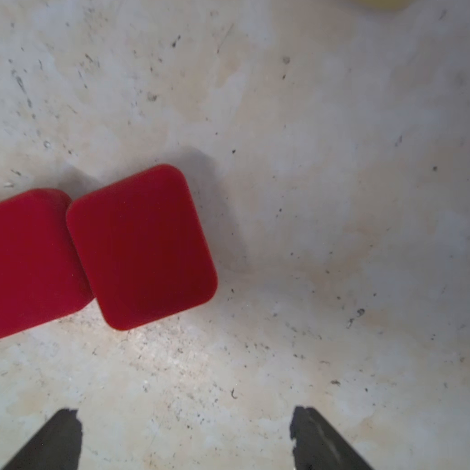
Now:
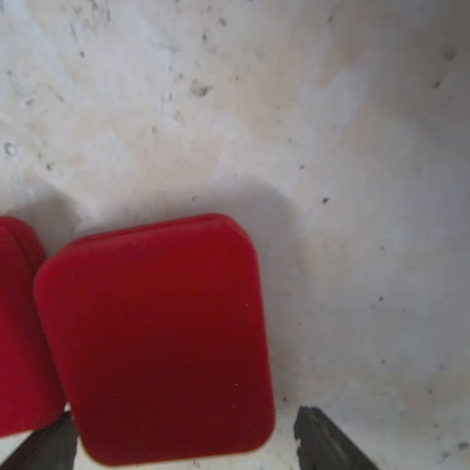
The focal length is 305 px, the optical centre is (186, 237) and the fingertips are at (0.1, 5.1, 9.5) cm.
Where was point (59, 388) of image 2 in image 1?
[85, 280]
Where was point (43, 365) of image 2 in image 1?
[73, 266]
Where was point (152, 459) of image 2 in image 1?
[146, 321]
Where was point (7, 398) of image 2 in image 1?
[54, 287]
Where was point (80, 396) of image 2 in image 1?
[98, 283]
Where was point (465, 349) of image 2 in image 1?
[343, 238]
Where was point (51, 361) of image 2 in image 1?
[78, 266]
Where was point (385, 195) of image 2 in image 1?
[268, 144]
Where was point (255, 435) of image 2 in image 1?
[205, 293]
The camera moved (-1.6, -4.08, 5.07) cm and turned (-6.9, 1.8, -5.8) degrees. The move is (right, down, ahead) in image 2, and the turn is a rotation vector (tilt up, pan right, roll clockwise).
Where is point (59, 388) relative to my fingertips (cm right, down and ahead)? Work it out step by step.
Match in image 1: (85, 280)
Lens distortion: small
With the camera's turn undone = (85, 280) rotated by (6.9, -1.8, 5.8) degrees = (73, 232)
Disparity in y = 232 - 388 = -156 px
Pixels from centre = 232 - 237 = -5 px
Depth = (focal length × move down - pixels from centre × move ahead) / disparity = (305 × (-4.08) - (-5) × 5.07) / (-156) = (-1244.4 - (-25.35)) / (-156) = -1219.05 / (-156) = 7.8 cm
Right of the camera ≈ -3.2 cm
Down from the camera ≈ 3.6 cm
Offset = (right, down, depth) - fingertips = (-3.2, 3.6, 7.8) - (0.1, 5.1, 9.5) = (-3.3, -1.5, -1.7) cm
If I closed now, would that point be between the fingertips? no
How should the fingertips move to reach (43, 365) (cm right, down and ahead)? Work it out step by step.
Match in image 1: (73, 266)
Lens distortion: small
With the camera's turn undone = (73, 266) rotated by (6.9, -1.8, 5.8) degrees = (62, 217)
Disparity in y = 217 - 365 = -148 px
Pixels from centre = 217 - 237 = -20 px
Depth = (focal length × move down - pixels from centre × move ahead) / disparity = (305 × (-4.08) - (-20) × 5.07) / (-148) = (-1244.4 - (-101.4)) / (-148) = -1143 / (-148) = 7.7 cm
Right of the camera ≈ -3.6 cm
Down from the camera ≈ 3.0 cm
Offset = (right, down, depth) - fingertips = (-3.6, 3.0, 7.7) - (0.1, 5.1, 9.5) = (-3.7, -2.1, -1.8) cm
If I closed now, would that point be between the fingertips? no
